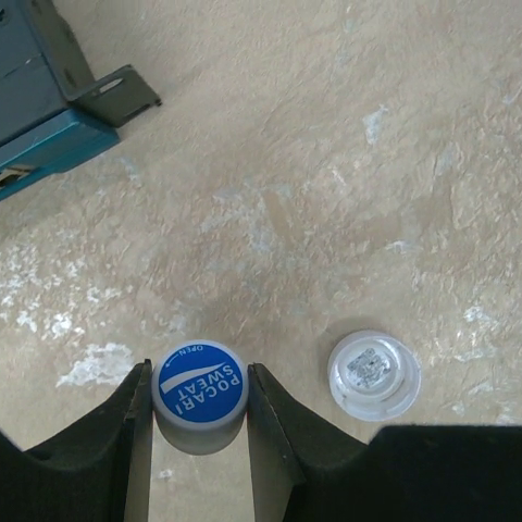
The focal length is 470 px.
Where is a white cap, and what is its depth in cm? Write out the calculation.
Pixel: (199, 386)
Endpoints: (200, 340), (200, 454)
Size in pixels = 454 - 340 = 114 px
Actual size ≈ 2.9 cm
Distance = focal length * actual size / size in pixels = 470 * 2.9 / 114 = 12.0 cm
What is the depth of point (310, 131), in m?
0.16
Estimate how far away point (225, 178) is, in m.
0.17
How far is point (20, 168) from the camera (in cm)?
14.7
